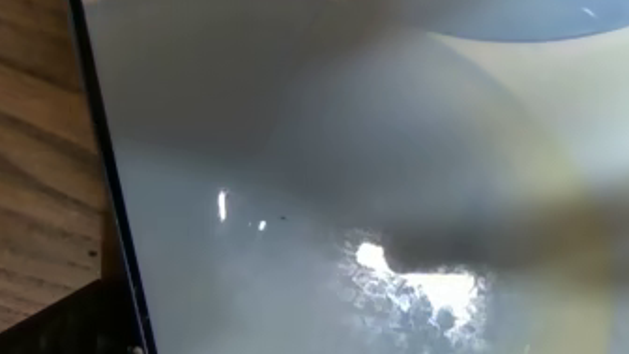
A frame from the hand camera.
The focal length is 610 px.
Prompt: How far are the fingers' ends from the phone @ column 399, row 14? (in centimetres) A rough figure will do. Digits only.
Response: 5

